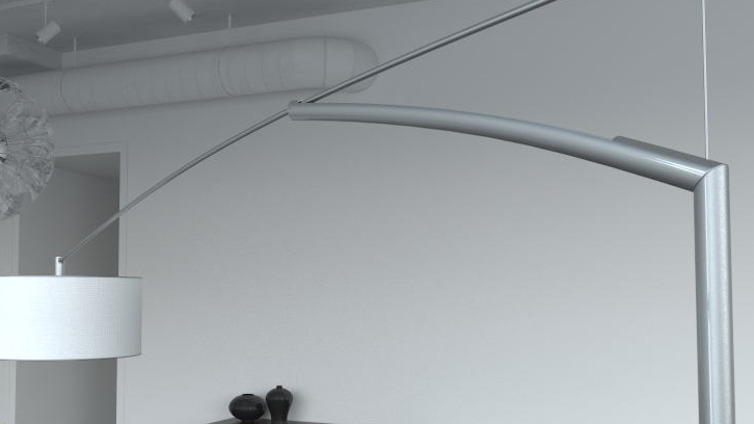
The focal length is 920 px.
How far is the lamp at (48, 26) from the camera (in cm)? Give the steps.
Opposite edges: (48, 3), (37, 40)
Real size ≈ 23.1 cm
Size in pixels = √((48 − 37)² + (40 − 3)²) = 39 px
Distance from the camera = focal length × real size ÷ size in pixels = 920 × 23.1 ÷ 39 = 544.9 cm
